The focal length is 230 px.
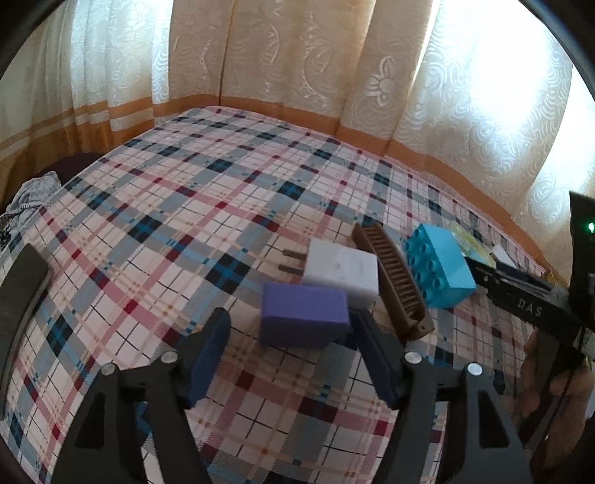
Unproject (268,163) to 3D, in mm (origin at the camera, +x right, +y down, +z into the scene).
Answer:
(-25, -101, 238)

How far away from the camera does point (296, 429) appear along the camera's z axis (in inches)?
3.56

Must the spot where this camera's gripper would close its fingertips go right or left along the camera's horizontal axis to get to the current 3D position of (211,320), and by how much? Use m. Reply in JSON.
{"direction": "left", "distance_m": 0.035}

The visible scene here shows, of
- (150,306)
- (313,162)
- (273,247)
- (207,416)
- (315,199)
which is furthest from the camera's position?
(313,162)

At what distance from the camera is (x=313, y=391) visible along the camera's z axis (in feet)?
0.35

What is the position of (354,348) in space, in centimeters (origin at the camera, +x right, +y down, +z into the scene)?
(3.9, 5.7, 12.5)

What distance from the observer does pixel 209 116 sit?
319 mm

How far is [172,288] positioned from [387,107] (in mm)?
344

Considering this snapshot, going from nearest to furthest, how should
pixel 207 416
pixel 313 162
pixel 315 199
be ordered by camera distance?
pixel 207 416 → pixel 315 199 → pixel 313 162

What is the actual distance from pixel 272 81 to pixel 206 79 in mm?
135

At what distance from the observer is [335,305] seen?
99mm

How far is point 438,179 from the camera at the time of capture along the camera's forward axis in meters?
0.32

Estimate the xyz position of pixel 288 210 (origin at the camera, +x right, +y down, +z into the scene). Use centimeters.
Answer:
(-0.2, -3.8, 19.2)

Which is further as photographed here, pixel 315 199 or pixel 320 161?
pixel 320 161

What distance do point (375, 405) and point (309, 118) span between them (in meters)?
0.38

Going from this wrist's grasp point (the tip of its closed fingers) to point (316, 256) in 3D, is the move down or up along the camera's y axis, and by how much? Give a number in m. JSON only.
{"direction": "up", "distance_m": 0.034}

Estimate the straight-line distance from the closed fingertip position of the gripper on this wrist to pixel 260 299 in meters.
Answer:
0.02

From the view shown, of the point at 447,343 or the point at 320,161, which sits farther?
the point at 320,161

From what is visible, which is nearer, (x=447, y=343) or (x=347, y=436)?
(x=347, y=436)

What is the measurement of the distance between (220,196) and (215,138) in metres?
0.13

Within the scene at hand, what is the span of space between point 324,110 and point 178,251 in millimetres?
308

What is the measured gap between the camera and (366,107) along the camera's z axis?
0.27m

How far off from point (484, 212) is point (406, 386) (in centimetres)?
40.3

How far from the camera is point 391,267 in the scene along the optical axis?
6.08 inches

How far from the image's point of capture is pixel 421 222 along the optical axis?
0.23 m

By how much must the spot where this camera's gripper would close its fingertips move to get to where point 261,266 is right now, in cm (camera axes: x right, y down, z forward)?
(-1.9, -2.7, 2.0)

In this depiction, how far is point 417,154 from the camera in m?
0.29
